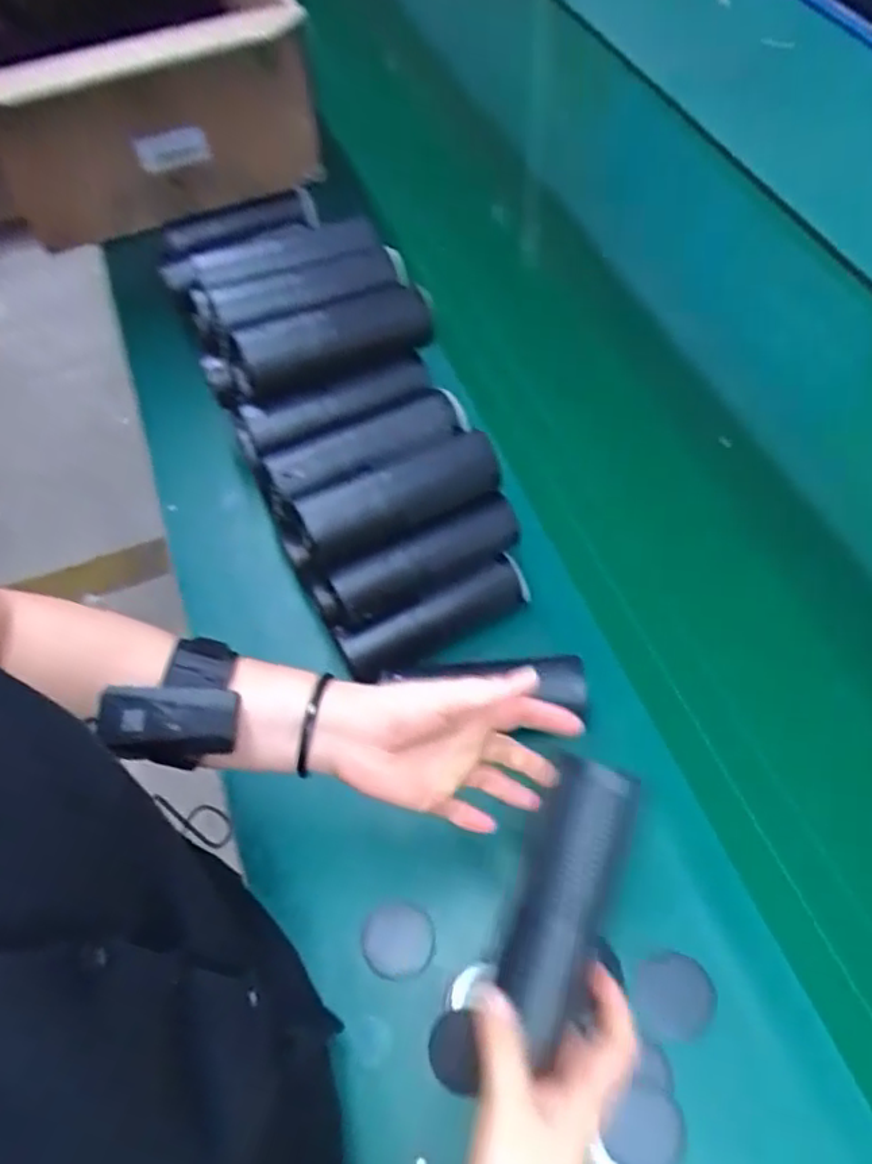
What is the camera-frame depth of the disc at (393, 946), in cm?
57.1
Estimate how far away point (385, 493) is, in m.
0.615
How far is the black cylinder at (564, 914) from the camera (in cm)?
44.7
